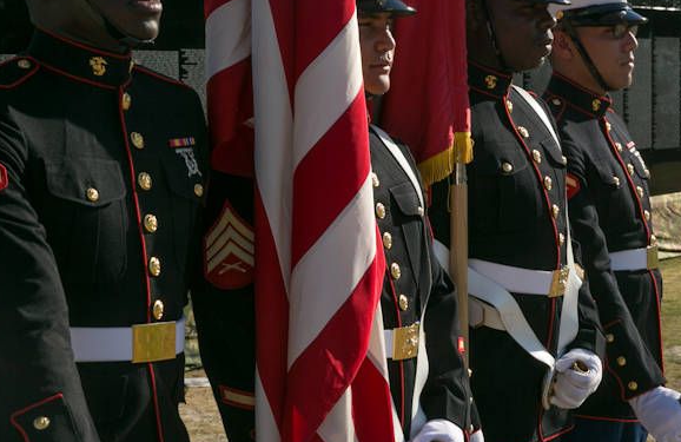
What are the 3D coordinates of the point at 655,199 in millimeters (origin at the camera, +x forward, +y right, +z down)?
(12910, 3379, -230)

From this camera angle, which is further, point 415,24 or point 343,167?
point 415,24

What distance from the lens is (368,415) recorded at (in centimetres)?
255

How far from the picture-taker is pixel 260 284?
8.06 ft

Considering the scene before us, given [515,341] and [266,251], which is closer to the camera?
[266,251]

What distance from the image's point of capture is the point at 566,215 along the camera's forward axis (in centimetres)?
367

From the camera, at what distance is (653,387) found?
3856 mm

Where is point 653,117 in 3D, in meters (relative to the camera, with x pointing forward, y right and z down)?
(13.11, 3.41, -1.13)

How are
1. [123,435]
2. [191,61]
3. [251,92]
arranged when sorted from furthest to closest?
[191,61], [251,92], [123,435]

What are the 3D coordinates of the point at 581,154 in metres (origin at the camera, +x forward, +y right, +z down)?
(4.09, 0.82, -0.23)

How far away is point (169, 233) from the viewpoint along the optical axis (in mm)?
2246

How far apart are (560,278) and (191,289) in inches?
55.2

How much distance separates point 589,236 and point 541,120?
42 centimetres

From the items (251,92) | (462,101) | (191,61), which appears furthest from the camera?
(191,61)

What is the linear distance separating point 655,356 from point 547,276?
1.03 meters

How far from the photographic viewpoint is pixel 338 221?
2.45 meters

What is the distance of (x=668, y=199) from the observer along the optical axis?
13.1m

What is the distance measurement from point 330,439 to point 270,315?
0.28 meters

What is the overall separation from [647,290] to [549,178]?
2.89 ft

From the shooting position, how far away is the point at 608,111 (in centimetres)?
449

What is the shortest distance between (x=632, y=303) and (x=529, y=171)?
913 mm

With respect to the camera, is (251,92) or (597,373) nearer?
(251,92)

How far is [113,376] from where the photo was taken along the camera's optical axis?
2.13 meters
